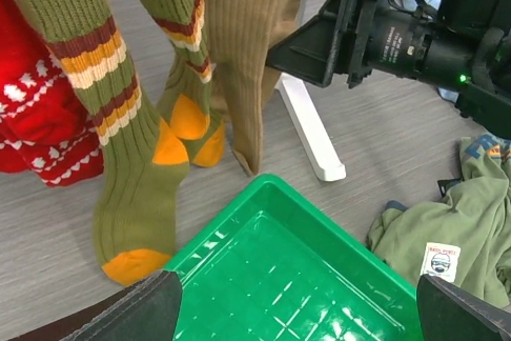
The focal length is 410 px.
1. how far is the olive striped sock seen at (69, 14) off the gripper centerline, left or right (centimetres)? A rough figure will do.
12 centimeters left
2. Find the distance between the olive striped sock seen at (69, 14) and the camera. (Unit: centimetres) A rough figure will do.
about 21 centimeters
